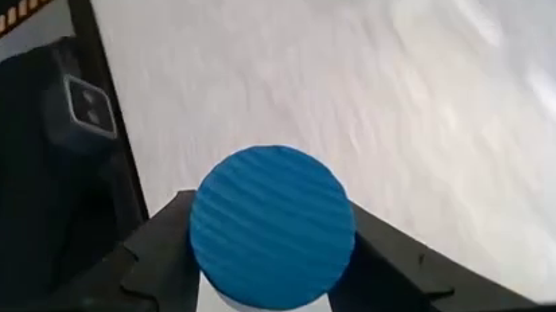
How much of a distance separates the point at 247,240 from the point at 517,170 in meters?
0.21

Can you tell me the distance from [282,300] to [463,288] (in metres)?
0.03

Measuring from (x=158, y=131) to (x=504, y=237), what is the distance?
0.23 metres

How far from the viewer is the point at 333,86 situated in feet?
0.93

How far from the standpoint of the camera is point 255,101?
11.78 inches

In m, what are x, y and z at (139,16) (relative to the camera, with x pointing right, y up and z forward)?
(-0.118, 0.119, 0.354)

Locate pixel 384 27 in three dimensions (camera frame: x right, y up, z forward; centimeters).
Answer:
(6.6, 8.2, 28.4)

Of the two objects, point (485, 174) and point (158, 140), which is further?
point (158, 140)

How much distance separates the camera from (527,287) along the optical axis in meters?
0.23

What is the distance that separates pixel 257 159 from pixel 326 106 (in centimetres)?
20.6

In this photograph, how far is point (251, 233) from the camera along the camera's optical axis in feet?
0.25

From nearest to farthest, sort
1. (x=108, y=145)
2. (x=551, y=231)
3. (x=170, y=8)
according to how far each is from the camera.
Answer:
(x=551, y=231)
(x=108, y=145)
(x=170, y=8)

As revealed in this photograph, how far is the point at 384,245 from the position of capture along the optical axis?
0.08 metres

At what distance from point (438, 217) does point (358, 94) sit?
0.278 feet

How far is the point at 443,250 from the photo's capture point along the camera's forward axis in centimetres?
24.2

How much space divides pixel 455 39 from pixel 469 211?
0.331 feet

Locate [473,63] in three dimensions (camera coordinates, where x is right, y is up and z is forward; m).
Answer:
(0.110, 0.053, 0.262)

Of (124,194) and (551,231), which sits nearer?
(551,231)

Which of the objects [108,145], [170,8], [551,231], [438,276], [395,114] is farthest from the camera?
[170,8]

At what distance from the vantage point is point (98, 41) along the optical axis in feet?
1.17

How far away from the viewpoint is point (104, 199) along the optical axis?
1.039ft

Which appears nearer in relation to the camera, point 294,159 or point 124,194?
point 294,159

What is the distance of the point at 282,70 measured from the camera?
0.30 meters
